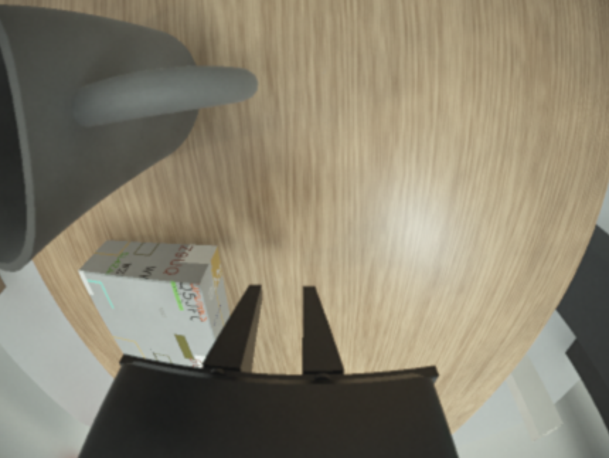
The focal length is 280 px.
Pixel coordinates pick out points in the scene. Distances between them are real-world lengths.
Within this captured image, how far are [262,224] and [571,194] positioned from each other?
0.745 feet

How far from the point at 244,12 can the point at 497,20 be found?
0.131m

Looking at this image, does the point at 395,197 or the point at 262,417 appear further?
the point at 395,197

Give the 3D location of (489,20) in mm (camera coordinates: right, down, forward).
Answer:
(97, -109, 92)

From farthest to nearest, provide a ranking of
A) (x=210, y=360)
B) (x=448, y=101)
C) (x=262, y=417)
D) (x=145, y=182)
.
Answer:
(x=145, y=182) > (x=448, y=101) > (x=210, y=360) > (x=262, y=417)

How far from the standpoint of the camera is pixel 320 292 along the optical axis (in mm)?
177

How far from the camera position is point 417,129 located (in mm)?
125

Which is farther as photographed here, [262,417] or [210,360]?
[210,360]

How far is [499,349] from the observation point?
22.5 cm

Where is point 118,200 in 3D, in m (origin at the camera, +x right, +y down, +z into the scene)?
(-0.115, -0.018, 0.144)

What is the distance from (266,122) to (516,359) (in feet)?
1.208

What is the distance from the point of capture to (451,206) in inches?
5.74

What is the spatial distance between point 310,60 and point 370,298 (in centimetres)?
14.8

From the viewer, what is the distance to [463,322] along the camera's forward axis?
7.77 inches

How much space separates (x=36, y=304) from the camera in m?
1.372

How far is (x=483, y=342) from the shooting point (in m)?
0.215

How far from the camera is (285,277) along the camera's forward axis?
0.170 meters
